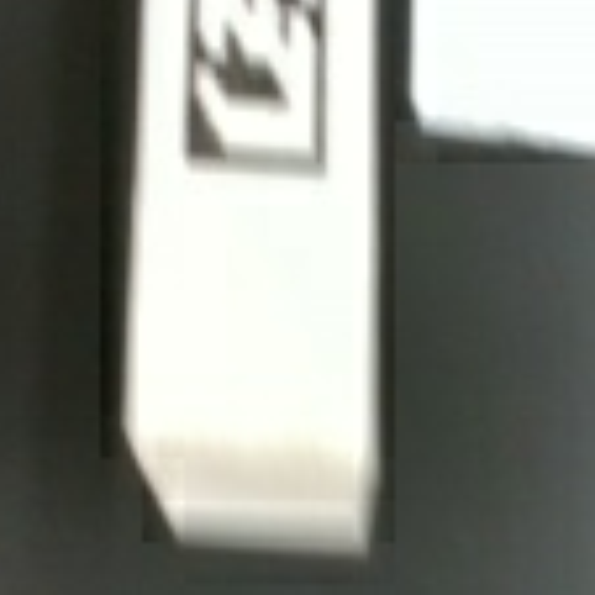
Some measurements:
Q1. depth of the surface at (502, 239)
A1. 14.1 cm

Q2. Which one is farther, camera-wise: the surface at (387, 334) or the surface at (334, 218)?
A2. the surface at (387, 334)

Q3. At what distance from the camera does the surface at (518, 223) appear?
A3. 14.1 cm

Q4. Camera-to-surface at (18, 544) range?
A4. 13.3 cm

